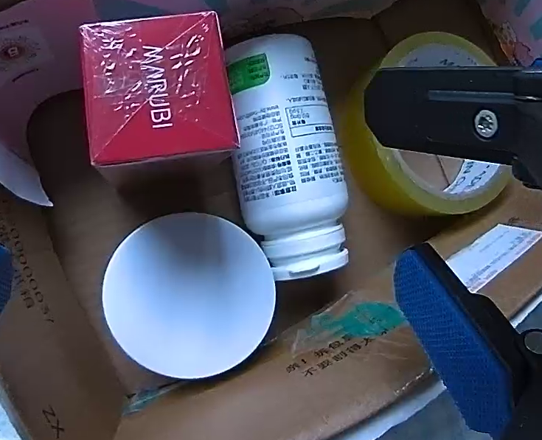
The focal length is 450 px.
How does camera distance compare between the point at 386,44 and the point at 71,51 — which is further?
the point at 386,44

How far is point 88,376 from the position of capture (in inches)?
7.17

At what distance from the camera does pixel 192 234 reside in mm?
187

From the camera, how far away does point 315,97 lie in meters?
0.207

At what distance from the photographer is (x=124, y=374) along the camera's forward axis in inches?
8.64

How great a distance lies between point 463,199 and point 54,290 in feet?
0.685

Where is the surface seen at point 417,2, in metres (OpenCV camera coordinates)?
(0.100, -0.135, 0.262)

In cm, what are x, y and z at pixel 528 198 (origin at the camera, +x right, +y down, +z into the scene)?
(15.2, -0.5, 23.9)

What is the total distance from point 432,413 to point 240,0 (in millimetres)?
272

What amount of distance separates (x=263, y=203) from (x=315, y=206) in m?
0.023

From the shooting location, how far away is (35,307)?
16.3 cm

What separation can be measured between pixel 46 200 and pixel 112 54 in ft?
0.366

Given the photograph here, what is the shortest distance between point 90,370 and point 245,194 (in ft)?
0.355

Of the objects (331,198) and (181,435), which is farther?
(331,198)

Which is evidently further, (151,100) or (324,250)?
(324,250)

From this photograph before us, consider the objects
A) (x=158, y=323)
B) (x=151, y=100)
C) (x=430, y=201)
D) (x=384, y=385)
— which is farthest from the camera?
(x=430, y=201)

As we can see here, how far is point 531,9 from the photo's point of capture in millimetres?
230

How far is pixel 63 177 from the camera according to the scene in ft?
0.696

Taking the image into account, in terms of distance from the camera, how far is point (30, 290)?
0.165 meters

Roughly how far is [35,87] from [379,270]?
204 mm

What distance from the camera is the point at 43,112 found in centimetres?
21.0

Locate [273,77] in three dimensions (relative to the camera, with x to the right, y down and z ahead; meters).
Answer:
(0.002, -0.064, 0.199)

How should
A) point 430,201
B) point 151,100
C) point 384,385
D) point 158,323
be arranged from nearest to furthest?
1. point 151,100
2. point 384,385
3. point 158,323
4. point 430,201
